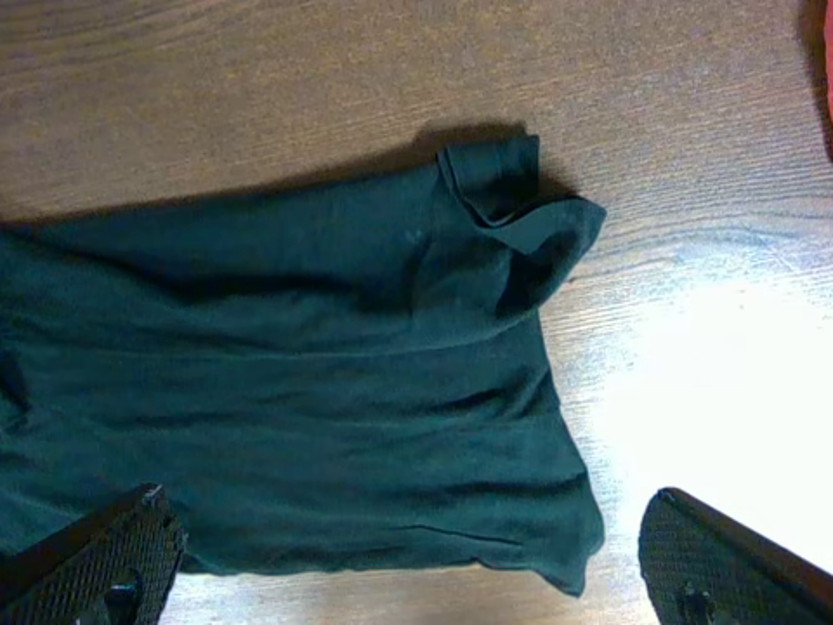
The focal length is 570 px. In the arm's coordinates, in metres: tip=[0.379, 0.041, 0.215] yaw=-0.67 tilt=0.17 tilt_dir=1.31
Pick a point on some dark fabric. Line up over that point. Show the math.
Dark fabric: at (264, 353)
Going straight down, the gripper lands at: (437, 272)
Gap right in the picture ≈ -0.099 m
Gap up in the picture ≈ -0.053 m
Picture right, in the arm's axes = (cos(yaw), sin(yaw)) = (cos(-0.67), sin(-0.67)) = (0.784, -0.621)
Picture up, in the arm's axes = (-sin(yaw), cos(yaw)) = (0.621, 0.784)
Move = gap right * picture right + gap up * picture up = -0.099 * (0.784, -0.621) + (-0.053) * (0.621, 0.784) = (-0.111, 0.020) m
Target = tip + move = (0.379, 0.041) + (-0.111, 0.020) = (0.268, 0.061) m
Distance to move = sqrt((-0.111)^2 + 0.020^2) = 0.113 m
Already lined up (within 0.02 m)? 0.113 >= 0.02, so no
